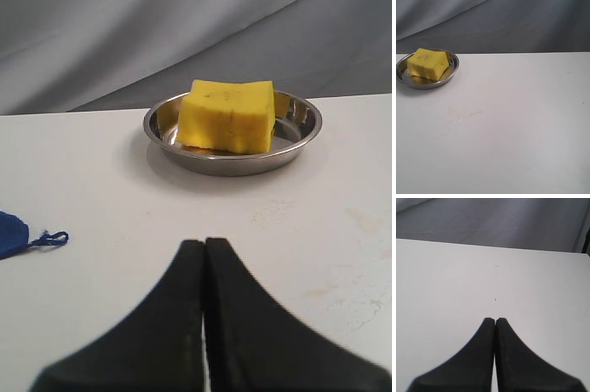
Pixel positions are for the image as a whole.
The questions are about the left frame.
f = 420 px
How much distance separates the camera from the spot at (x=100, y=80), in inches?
About 43.8 in

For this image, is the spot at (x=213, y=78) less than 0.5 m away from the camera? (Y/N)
N

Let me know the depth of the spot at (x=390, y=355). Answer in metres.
About 0.300 m

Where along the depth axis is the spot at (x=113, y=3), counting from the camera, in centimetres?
About 99.1 cm

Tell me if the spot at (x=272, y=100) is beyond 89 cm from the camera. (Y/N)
N

